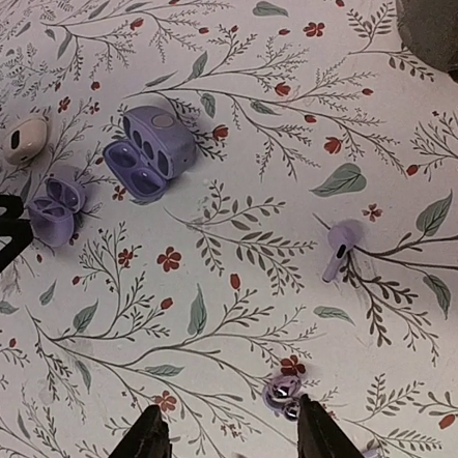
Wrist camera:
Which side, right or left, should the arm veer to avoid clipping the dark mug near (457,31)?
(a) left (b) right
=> a
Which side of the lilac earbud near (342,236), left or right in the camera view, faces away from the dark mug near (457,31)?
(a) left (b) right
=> a
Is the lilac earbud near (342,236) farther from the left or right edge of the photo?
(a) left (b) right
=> a
